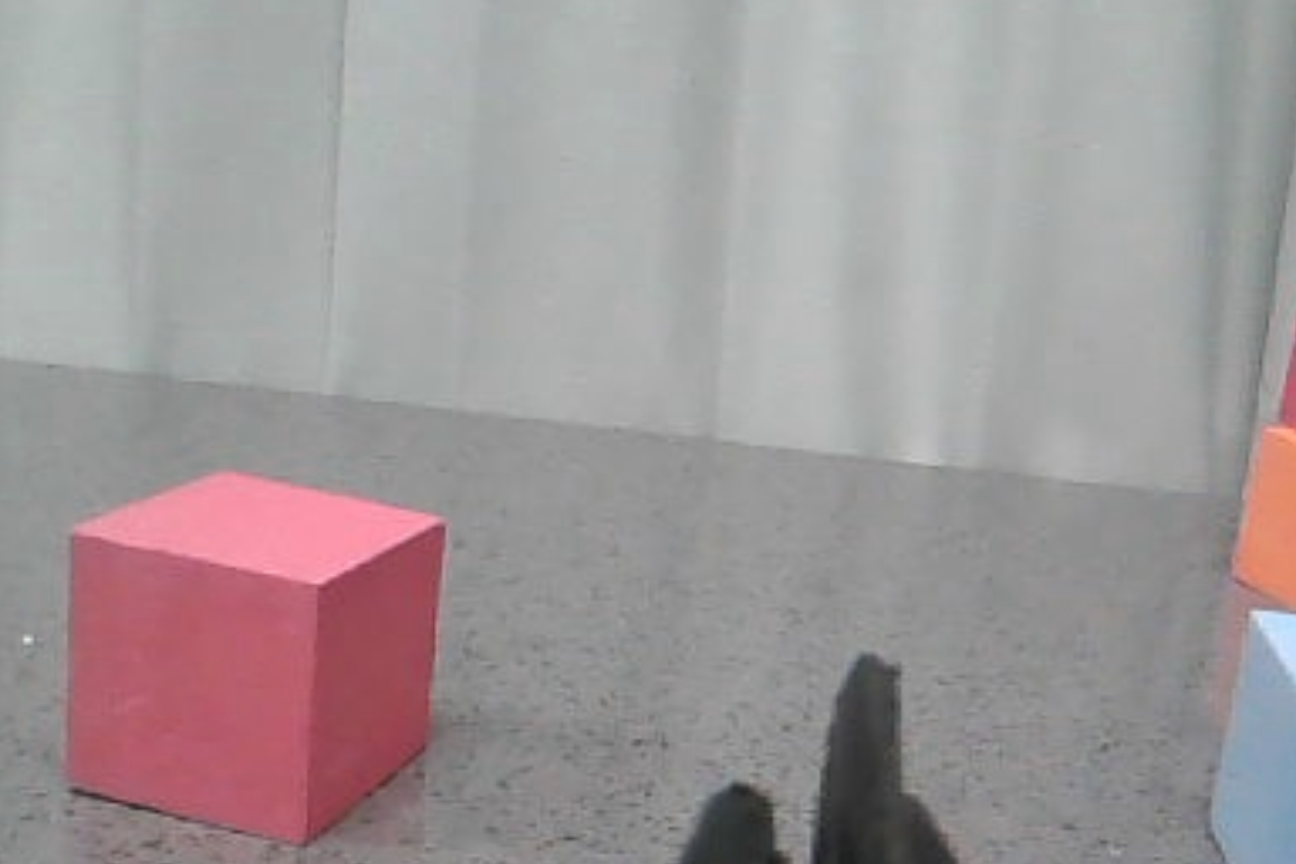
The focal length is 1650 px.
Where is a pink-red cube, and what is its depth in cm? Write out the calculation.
Location: (258, 615)
Endpoints: (73, 641), (429, 672)
Apparent span = sqrt((429 - 73)^2 + (672 - 641)^2) = 357 px
True span ≈ 7.9 cm
Distance = focal length * true span / apparent span = 1650 * 7.9 / 357 = 36.5 cm
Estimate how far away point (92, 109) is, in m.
0.755
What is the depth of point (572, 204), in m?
0.766
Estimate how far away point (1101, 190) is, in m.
0.765
